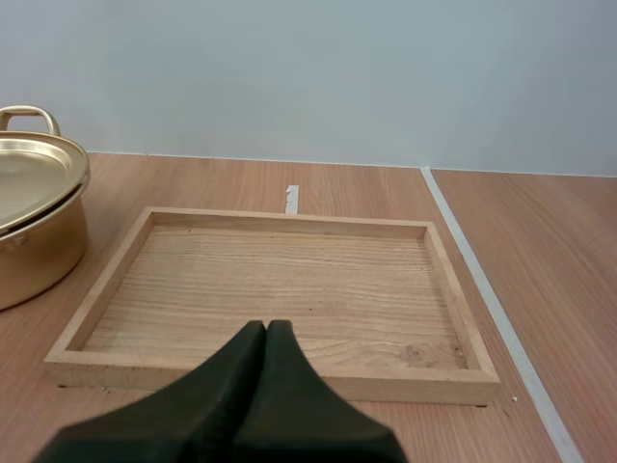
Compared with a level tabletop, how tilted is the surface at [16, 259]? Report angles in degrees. 77
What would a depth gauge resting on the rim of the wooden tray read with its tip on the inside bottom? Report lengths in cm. 1.6
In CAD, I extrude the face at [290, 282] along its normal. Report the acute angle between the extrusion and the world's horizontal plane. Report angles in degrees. 89
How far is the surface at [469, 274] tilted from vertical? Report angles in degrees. 90
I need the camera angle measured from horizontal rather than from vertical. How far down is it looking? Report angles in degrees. 37
